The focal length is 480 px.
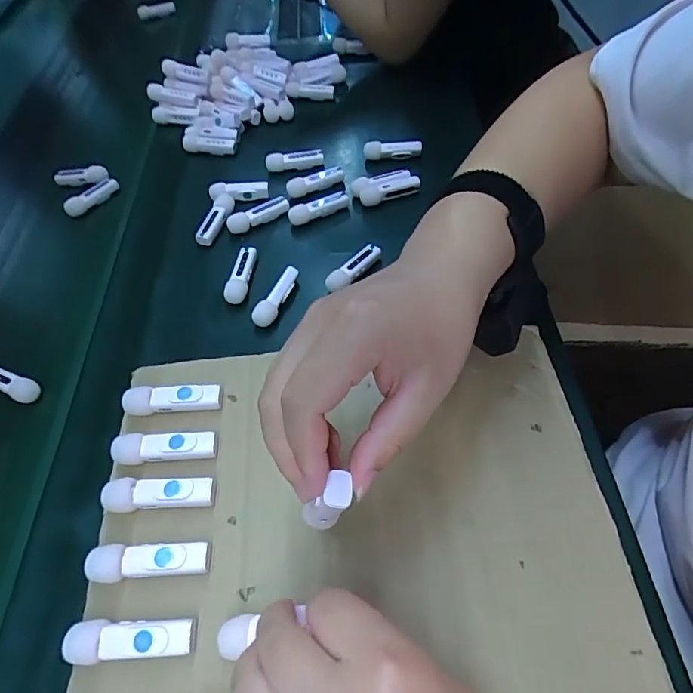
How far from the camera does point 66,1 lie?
1.148 meters

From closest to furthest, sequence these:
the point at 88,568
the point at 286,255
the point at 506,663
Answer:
the point at 506,663, the point at 88,568, the point at 286,255

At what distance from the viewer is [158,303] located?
444mm

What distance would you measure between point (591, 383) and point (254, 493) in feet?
1.408

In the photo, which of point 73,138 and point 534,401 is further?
point 73,138

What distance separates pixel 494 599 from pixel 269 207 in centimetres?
40.1

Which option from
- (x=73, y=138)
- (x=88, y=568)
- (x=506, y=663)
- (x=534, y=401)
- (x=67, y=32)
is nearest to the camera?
(x=506, y=663)

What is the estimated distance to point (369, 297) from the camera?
19.9 centimetres

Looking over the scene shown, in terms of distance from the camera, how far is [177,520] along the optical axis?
290 millimetres

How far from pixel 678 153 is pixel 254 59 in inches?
22.31

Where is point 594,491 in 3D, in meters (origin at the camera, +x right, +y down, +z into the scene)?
(0.145, 0.085, 0.283)

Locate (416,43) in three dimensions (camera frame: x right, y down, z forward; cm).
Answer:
(10.5, -45.6, 72.8)

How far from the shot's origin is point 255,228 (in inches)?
19.68

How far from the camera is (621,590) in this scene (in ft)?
0.833

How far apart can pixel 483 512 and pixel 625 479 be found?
0.178 meters

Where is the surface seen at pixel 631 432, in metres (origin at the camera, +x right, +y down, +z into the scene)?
(0.252, 0.076, 0.428)

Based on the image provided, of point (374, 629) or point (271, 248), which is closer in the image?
point (374, 629)

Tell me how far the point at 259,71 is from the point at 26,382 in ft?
1.576

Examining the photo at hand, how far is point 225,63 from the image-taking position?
0.628 m

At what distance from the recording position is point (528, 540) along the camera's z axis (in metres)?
0.271

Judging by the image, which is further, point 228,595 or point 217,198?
point 217,198

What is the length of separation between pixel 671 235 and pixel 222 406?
0.464 metres

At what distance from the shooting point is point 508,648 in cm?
24.2
